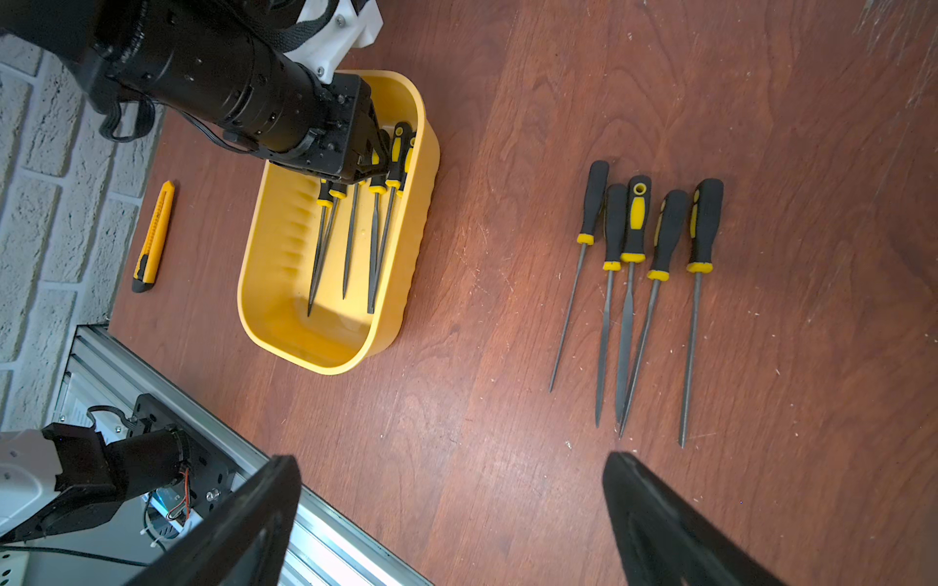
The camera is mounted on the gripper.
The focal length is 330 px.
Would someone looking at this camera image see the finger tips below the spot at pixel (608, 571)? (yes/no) No.
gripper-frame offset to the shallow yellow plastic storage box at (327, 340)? Left by 13.4 centimetres; down by 11.1 centimetres; forward by 22.1 centimetres.
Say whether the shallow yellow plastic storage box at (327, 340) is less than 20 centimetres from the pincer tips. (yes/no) No.
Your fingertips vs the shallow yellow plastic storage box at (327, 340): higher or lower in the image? Lower.
